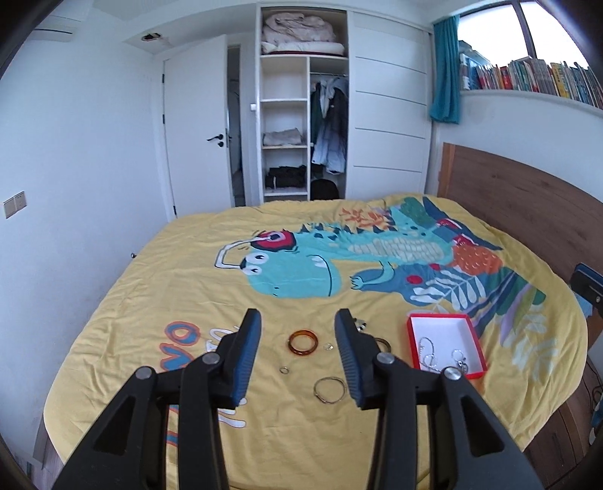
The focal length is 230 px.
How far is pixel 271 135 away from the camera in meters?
1.719

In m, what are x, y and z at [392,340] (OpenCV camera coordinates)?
(0.248, 0.230, 0.548)

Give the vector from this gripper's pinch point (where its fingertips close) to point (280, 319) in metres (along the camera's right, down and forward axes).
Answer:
(-0.050, 0.147, 0.498)

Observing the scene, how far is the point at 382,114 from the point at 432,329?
1.582 meters

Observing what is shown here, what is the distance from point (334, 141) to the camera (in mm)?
1599

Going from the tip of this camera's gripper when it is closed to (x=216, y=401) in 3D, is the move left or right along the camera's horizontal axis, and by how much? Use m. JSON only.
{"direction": "left", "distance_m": 0.029}

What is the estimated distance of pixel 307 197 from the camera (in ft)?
6.051

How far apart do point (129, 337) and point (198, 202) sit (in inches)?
73.23

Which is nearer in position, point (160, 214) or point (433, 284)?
point (433, 284)

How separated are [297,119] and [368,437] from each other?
221.7 cm

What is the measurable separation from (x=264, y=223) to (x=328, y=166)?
822mm

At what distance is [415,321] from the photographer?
0.579 m

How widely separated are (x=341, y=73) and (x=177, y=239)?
5.974ft

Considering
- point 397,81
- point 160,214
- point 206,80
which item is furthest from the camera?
point 160,214

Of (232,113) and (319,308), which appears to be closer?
(319,308)

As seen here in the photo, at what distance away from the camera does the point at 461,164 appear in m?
1.231

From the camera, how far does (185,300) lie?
26.48 inches

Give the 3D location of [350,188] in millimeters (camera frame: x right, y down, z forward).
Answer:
(408, -517, 1740)

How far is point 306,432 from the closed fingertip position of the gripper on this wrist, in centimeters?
37.9

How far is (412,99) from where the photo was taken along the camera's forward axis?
137.8 cm

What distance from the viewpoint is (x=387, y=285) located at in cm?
73.6

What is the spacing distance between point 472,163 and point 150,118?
2.867 m

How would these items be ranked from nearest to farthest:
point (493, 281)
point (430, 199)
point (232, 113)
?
point (493, 281), point (430, 199), point (232, 113)

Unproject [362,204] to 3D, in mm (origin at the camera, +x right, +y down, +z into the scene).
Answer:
(404, -314, 1404)

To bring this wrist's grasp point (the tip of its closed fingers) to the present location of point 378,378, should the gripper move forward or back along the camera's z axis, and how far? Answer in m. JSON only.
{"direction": "back", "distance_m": 0.058}

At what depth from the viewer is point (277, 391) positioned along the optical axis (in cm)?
43.7
